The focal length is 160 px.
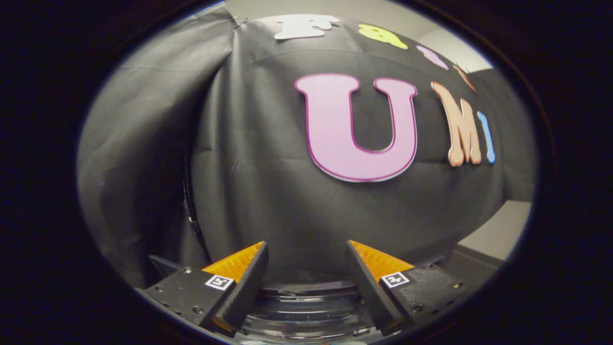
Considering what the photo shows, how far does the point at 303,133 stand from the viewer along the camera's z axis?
33.3 centimetres

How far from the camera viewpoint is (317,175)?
1.113 feet

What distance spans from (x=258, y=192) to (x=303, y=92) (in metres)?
0.286

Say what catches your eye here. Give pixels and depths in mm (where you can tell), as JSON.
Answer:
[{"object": "washer", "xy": [306, 311]}, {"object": "wall", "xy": [258, 182], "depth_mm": 335}, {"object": "pale flat floor", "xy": [503, 230]}]

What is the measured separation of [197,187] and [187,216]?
7.8 cm

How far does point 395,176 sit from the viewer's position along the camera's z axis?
0.331 m

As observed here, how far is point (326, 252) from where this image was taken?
350mm

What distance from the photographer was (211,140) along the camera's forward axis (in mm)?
269

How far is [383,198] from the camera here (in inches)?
13.33

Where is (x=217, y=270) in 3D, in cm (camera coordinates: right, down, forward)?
(-6.3, 7.1, 7.3)

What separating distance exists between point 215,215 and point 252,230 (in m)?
0.097

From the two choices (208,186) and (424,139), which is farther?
(424,139)

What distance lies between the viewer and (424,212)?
33.8 centimetres

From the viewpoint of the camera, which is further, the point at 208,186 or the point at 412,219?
the point at 412,219

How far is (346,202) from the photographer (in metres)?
0.342

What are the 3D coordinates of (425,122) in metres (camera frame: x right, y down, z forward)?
(0.301, -0.170, 0.306)

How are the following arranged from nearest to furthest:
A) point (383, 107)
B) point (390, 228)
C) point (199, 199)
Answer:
point (199, 199) < point (383, 107) < point (390, 228)

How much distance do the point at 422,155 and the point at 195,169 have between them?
1.726 ft
